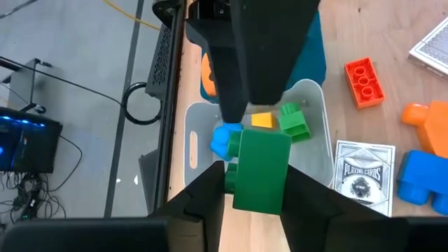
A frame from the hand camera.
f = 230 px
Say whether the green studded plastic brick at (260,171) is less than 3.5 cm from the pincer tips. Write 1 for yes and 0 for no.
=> 1
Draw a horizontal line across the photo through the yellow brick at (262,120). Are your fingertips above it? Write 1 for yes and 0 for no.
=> 0.
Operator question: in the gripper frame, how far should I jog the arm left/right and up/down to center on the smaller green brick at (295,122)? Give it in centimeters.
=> Right 7.7 cm / down 3.5 cm.
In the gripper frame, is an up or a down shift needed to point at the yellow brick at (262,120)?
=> Down.
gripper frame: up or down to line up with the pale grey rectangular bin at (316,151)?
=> Down.
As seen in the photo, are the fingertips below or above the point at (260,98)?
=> Below.
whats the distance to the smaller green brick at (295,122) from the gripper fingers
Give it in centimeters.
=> About 19.3 cm.
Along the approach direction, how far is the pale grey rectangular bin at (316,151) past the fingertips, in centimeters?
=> About 19.9 cm.
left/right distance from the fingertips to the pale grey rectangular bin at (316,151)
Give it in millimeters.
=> Right 120 mm.
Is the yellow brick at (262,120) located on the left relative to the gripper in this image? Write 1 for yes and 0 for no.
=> 0
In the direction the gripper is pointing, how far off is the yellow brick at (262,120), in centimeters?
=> About 22.6 cm.
